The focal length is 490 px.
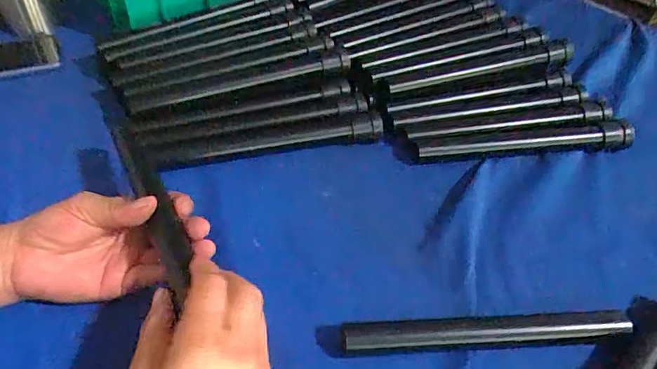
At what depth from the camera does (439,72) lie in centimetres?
58.9

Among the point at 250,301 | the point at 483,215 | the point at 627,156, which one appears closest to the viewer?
the point at 250,301

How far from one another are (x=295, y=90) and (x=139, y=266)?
272 mm

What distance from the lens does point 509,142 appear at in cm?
53.8

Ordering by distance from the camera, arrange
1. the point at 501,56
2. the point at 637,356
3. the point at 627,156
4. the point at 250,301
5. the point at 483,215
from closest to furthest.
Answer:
1. the point at 250,301
2. the point at 637,356
3. the point at 483,215
4. the point at 627,156
5. the point at 501,56

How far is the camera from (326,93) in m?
0.57

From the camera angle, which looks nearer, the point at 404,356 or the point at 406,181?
the point at 404,356

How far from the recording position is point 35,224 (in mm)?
360

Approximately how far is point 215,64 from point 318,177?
7.40 inches

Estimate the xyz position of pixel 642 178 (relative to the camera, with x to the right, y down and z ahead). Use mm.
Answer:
(335, -6, 523)

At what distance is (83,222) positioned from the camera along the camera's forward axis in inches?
14.33

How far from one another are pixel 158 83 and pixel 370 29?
287 mm

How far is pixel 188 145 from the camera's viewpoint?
0.51 meters

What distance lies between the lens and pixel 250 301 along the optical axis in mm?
304

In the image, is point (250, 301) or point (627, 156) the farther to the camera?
point (627, 156)

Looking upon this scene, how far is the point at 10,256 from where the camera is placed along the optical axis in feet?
1.18

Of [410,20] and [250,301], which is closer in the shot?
[250,301]

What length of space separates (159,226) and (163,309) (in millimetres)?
92

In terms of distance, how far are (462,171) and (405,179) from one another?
0.206 ft

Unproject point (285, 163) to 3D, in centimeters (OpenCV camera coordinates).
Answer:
(-4.5, -2.2, 50.6)

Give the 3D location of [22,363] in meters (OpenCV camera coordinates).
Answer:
(-0.216, 0.126, 0.346)

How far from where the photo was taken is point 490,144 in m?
0.54

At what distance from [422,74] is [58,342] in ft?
1.48
